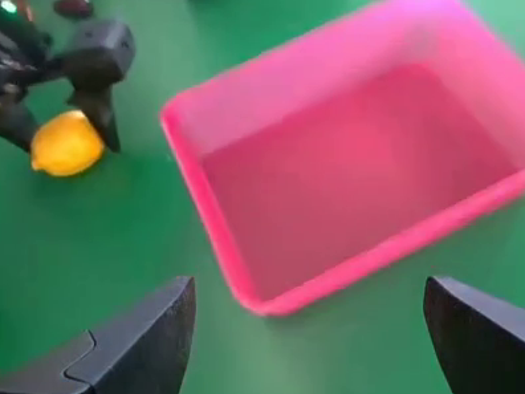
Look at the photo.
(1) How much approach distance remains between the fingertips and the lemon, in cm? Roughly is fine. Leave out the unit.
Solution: 28
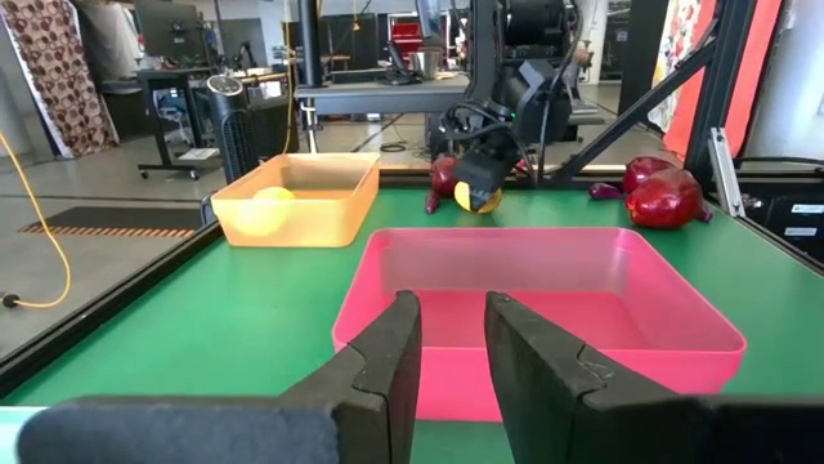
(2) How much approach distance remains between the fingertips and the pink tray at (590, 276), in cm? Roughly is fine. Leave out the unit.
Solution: 29
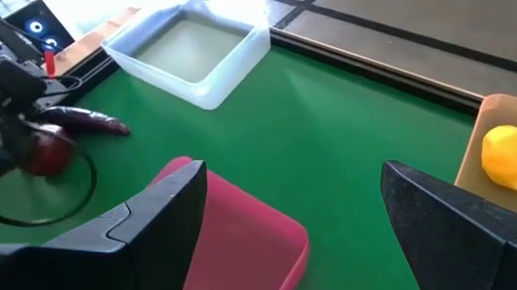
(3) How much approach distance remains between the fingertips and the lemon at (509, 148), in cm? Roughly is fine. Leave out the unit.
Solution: 21
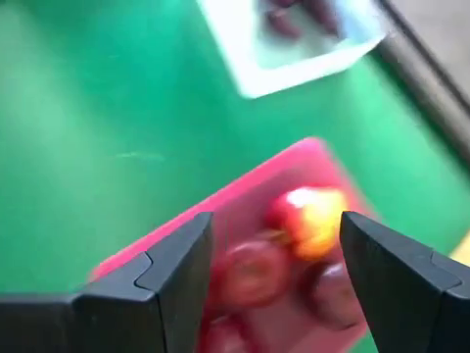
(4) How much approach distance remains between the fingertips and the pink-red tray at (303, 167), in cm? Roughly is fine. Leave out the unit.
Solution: 25
